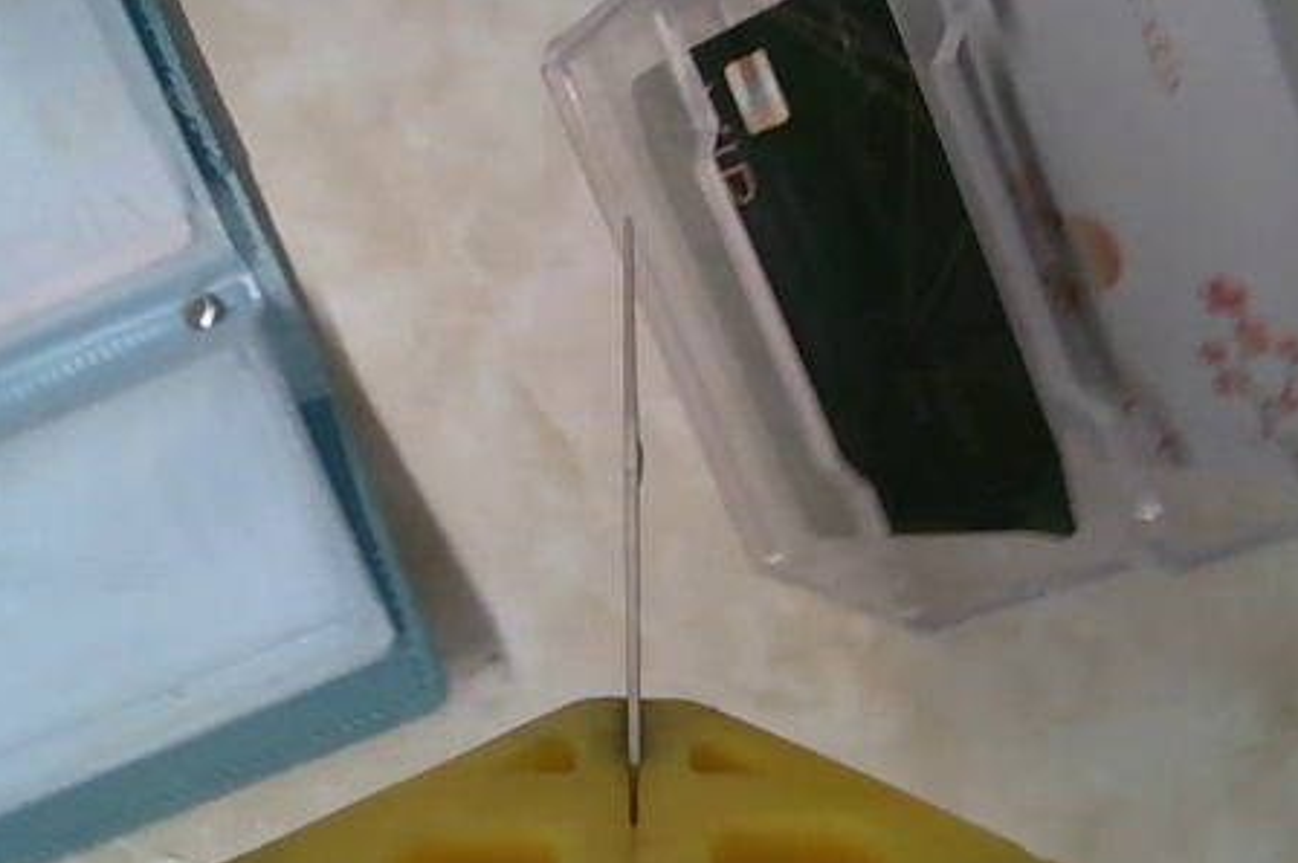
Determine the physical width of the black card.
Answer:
About 3.0 cm.
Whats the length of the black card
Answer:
About 8.1 cm.
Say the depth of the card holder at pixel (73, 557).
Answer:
About 18.9 cm.
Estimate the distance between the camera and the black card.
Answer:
About 16.0 cm.
